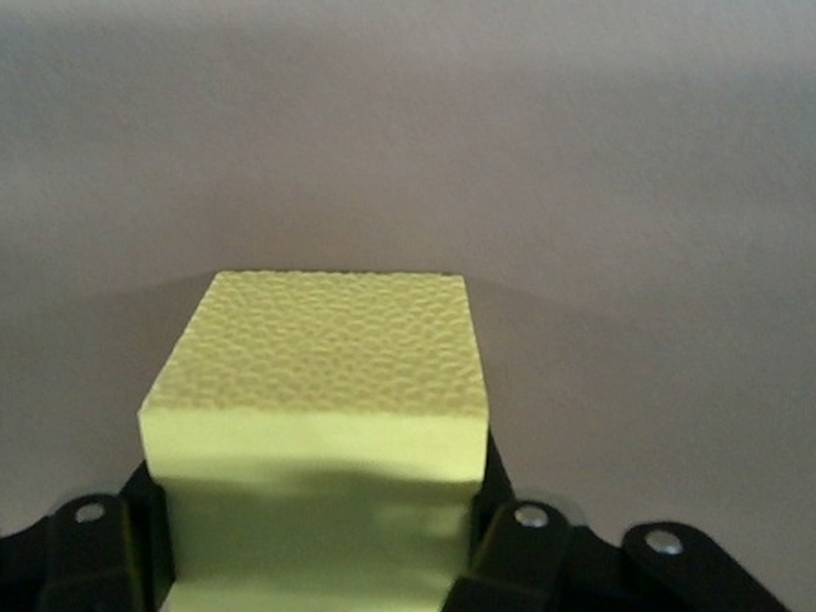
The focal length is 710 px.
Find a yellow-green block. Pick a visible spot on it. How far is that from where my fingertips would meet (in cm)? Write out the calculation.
Where the fingertips would meet: at (331, 471), depth ≈ 16.4 cm
Yellow-green block: at (316, 410), depth ≈ 11.9 cm
Ahead = object depth − fingertip depth = 11.9 − 16.4 = -4.5 cm
Right of the fingertips ≈ 0.0 cm
Down from the fingertips ≈ -2.8 cm
Distance = √(ahead² + right² + down²) = √((-4.5)² + 0.0² + (-2.8)²) = 5.3 cm
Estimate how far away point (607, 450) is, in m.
0.18
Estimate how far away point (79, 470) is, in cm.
19.1
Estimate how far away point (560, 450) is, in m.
0.18
